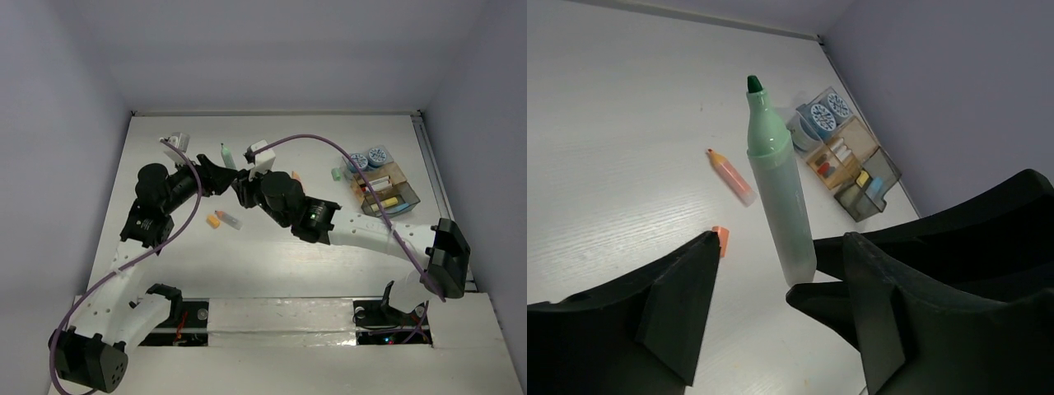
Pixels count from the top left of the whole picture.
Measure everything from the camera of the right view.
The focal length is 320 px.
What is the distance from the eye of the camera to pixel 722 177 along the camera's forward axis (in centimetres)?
48.7

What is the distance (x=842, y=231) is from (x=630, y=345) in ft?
1.79

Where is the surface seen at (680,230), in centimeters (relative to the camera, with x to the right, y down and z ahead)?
(-14.4, 3.6, 41.3)

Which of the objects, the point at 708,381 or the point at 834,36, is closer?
the point at 708,381

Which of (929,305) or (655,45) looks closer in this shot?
(929,305)

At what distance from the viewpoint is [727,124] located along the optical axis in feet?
1.76

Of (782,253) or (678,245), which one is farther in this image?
(678,245)

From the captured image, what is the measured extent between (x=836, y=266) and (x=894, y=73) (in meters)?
0.77

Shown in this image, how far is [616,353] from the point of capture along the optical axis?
0.07 meters

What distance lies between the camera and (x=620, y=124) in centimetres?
42.2

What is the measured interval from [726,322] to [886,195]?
1.596ft

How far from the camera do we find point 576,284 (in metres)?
0.32

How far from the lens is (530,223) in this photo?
1.051ft

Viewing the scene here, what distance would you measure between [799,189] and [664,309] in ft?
0.22

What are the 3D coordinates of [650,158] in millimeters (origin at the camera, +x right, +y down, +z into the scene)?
(-191, -58, 428)

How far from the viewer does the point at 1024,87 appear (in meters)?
0.64

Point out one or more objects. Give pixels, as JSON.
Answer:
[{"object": "orange clear-capped marker", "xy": [731, 175]}]

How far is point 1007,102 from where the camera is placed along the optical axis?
66.6cm
